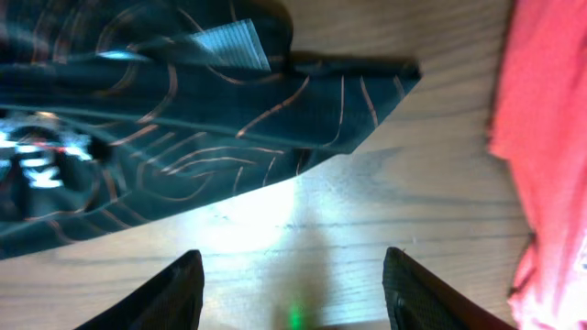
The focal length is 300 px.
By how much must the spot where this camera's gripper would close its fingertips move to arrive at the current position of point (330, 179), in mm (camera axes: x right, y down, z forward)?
(25, -25, 88)

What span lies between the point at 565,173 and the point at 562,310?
0.418 feet

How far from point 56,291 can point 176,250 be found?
0.390 ft

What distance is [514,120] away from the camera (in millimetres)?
152

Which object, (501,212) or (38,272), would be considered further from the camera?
(38,272)

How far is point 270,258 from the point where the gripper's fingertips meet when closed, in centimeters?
12.7

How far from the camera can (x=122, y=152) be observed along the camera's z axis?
6.24 inches

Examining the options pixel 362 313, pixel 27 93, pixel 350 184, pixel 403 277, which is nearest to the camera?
pixel 403 277

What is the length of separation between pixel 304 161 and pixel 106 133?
0.341 feet

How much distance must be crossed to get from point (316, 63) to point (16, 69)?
13.8 centimetres

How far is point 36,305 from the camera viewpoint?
0.25 metres

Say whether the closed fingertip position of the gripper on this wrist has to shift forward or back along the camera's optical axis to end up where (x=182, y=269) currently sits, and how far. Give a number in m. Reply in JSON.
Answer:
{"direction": "back", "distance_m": 0.017}

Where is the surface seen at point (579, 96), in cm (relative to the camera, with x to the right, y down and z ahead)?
(14.1, -3.3, 14.4)

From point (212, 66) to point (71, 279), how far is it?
21.3 centimetres

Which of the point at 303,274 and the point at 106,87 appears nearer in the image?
the point at 106,87

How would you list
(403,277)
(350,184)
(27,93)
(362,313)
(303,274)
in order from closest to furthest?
(403,277) → (27,93) → (350,184) → (303,274) → (362,313)

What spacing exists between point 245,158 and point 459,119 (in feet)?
0.40

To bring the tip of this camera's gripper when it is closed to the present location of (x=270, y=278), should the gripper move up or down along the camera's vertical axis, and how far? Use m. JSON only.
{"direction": "down", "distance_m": 0.052}

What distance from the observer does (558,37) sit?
0.14 metres

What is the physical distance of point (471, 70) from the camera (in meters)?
0.15

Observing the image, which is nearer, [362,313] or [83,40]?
[83,40]

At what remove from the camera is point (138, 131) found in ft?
0.49

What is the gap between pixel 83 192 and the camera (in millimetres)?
165

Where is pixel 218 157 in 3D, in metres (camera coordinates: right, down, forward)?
(-0.041, -0.004, 0.171)

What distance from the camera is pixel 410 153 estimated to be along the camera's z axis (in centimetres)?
17.3

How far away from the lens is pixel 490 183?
0.18 meters

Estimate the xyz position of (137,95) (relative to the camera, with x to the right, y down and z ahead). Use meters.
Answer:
(-0.071, -0.031, 0.137)
